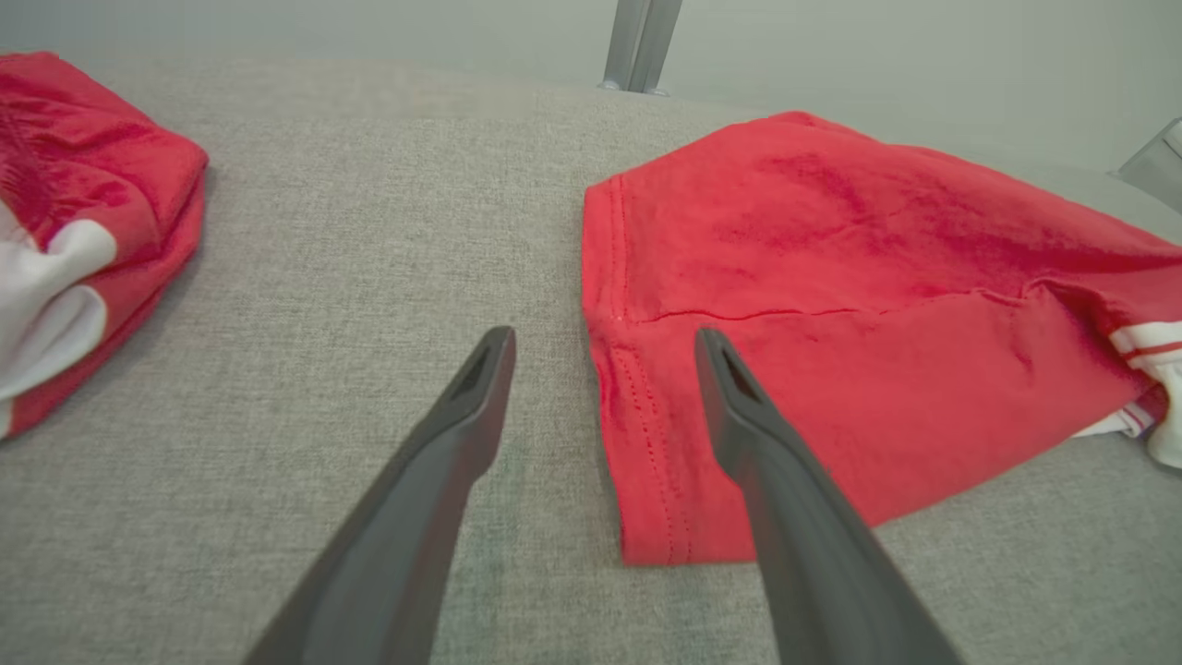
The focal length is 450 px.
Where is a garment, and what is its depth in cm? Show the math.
Location: (946, 310)
Edges: (856, 133), (920, 508)
Size in the image = sqrt((920 - 856)^2 + (508 - 133)^2) = 380 px
Real size ≈ 15.0 cm
Depth = focal length * real size / size in the image = 450 * 15.0 / 380 = 17.8 cm
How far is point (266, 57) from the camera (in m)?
0.267
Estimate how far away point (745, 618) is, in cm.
12.6
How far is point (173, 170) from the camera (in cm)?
16.7
